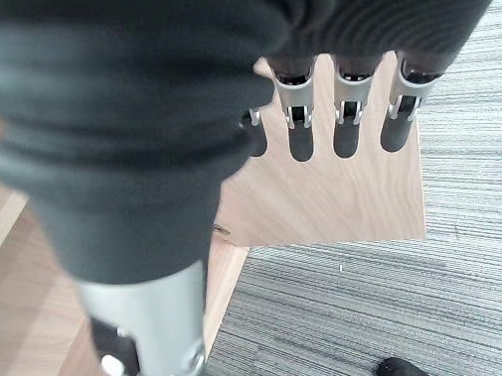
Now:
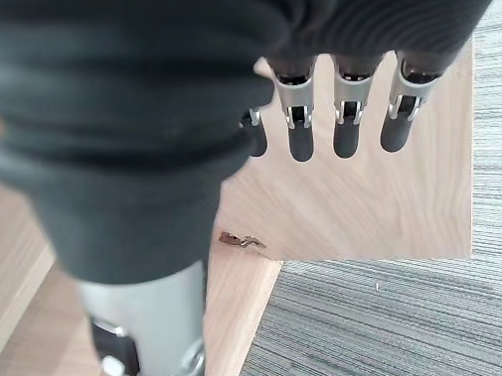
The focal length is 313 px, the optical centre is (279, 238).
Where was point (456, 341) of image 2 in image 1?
[413, 316]
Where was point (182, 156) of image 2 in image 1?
on the gripper
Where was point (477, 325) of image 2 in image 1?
[432, 300]
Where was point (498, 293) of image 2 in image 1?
[451, 269]
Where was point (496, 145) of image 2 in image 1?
[451, 130]
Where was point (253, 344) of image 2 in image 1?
[221, 331]
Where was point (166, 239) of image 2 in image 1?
on the gripper
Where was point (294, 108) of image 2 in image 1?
on the gripper
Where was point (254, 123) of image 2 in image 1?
on the gripper
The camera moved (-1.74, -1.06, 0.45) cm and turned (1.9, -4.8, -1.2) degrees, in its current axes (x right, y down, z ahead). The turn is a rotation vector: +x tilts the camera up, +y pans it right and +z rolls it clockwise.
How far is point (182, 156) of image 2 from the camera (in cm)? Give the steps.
In image 1: it moves with the camera, so can't triangulate
Depth by eye ≈ 5.2 cm
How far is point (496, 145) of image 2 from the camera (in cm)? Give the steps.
In image 1: (451, 130)
Lens distortion: small
Without the rotation = (451, 130) rotated by (-1.9, 4.8, 1.2) degrees = (487, 140)
Disparity in x = 487 - 496 = -9 px, too small to triangulate
Depth by eye ≈ 68.6 cm
